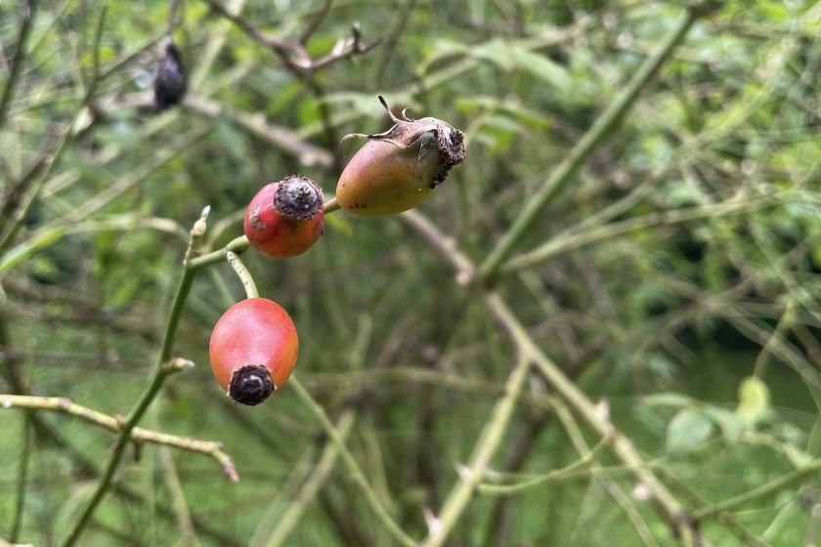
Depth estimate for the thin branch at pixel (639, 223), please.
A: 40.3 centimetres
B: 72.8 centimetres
A: 40.3 centimetres
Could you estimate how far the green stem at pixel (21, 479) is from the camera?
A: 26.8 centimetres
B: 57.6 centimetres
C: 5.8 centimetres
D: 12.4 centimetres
A: 26.8 centimetres
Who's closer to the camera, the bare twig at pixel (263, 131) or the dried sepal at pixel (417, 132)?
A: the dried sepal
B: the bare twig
A: the dried sepal
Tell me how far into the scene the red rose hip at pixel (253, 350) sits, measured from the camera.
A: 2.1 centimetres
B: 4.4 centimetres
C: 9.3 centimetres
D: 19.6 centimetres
D: 19.6 centimetres
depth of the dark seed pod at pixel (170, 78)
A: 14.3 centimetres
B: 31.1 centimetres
B: 31.1 centimetres
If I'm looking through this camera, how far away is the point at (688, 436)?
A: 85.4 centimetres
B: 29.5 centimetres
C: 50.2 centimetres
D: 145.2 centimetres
B: 29.5 centimetres
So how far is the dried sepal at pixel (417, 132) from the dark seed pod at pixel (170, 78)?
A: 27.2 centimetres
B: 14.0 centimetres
B: 14.0 centimetres
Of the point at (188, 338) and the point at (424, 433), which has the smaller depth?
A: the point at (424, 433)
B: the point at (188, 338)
B: the point at (188, 338)
